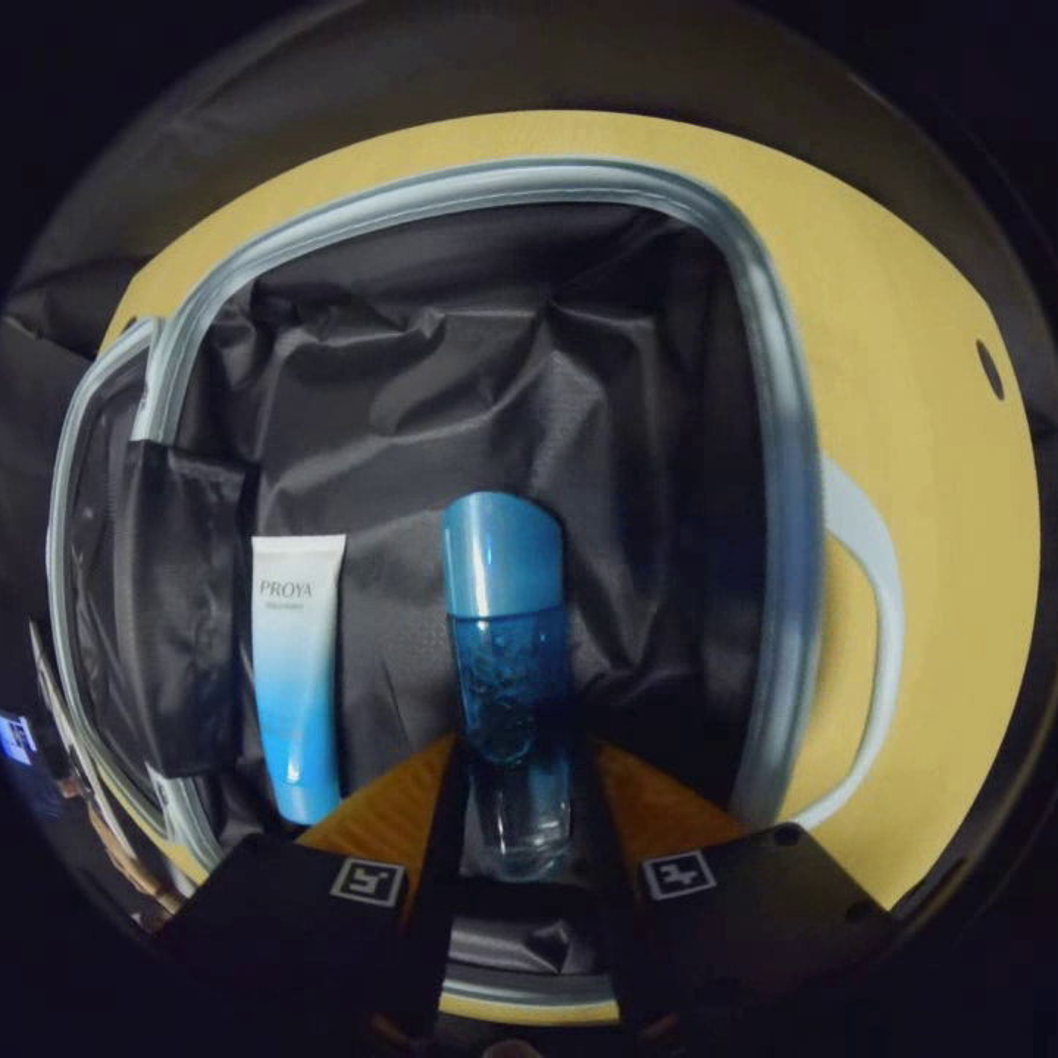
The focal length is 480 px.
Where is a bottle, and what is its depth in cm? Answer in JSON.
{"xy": [498, 531], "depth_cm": 14.0}
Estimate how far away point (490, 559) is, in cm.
14.0
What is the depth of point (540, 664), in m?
0.143
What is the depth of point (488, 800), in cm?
14.1
